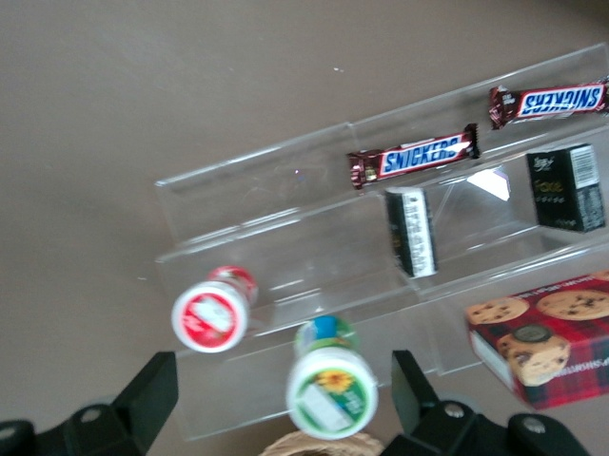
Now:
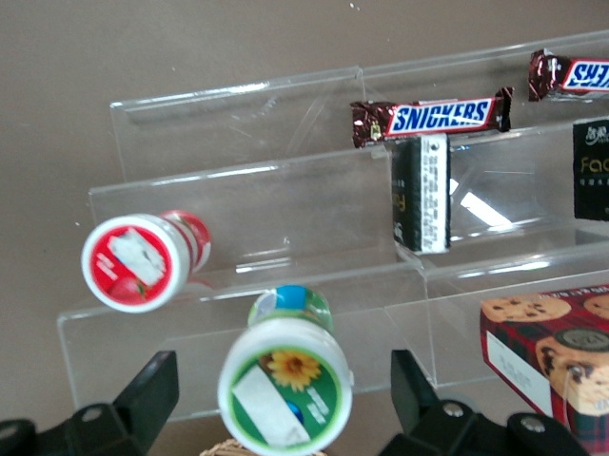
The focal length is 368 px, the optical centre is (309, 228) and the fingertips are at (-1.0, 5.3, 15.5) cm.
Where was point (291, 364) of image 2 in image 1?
[333, 379]
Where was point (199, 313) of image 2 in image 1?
[258, 343]
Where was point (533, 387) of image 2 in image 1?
[500, 370]
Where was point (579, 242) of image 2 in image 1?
[542, 248]
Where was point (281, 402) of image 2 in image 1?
[330, 403]
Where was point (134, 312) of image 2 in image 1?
[217, 351]
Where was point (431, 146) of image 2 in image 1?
[410, 199]
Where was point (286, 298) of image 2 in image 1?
[322, 329]
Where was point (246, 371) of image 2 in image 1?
[305, 387]
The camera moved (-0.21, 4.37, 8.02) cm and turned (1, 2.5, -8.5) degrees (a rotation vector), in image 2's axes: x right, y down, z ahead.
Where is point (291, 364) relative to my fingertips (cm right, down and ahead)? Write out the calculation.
Match in image 1: (333, 379)
Lens distortion: small
With the camera's turn undone = (333, 379) rotated by (-1, -2.5, 8.5) degrees = (294, 387)
Parallax in y = 387 - 364 = 23 px
Pixels from centre = 387 - 228 = 159 px
Depth = (focal length * move down - pixels from centre * move ahead) / parallax = (368 * 4.37 - 159 * 8.02) / 23 = (1608.16 - 1275.18) / 23 = 332.98 / 23 = 14.5 cm
Right of the camera = (x - centre x) * depth / focal length = (291 - 309) * 14.5 / 368 = -0.7 cm
Down from the camera = (y - centre y) * depth / focal length = (364 - 228) * 14.5 / 368 = 5.4 cm
From the fingertips = (right, down, depth) - fingertips = (-0.7, 5.4, 14.5) - (-1.0, 5.3, 15.5) = (0.3, 0.1, -1.0) cm
If I closed now, would that point be between the fingertips? yes
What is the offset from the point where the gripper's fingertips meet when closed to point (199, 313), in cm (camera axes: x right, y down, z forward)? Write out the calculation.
Match in image 1: (258, 343)
Lens distortion: small
With the camera's turn undone = (258, 343) rotated by (-1, -2.5, 8.5) degrees = (224, 341)
Parallax in y = 341 - 313 = 28 px
Pixels from centre = 341 - 228 = 113 px
Depth = (focal length * move down - pixels from centre * move ahead) / parallax = (368 * 4.37 - 113 * 8.02) / 28 = (1608.16 - 906.26) / 28 = 701.9 / 28 = 25.1 cm
Right of the camera = (x - centre x) * depth / focal length = (199 - 309) * 25.1 / 368 = -7.5 cm
Down from the camera = (y - centre y) * depth / focal length = (313 - 228) * 25.1 / 368 = 5.8 cm
From the fingertips = (right, down, depth) - fingertips = (-7.5, 5.8, 25.1) - (-1.0, 5.3, 15.5) = (-6.5, 0.5, 9.6) cm
If I closed now, would that point be between the fingertips? no
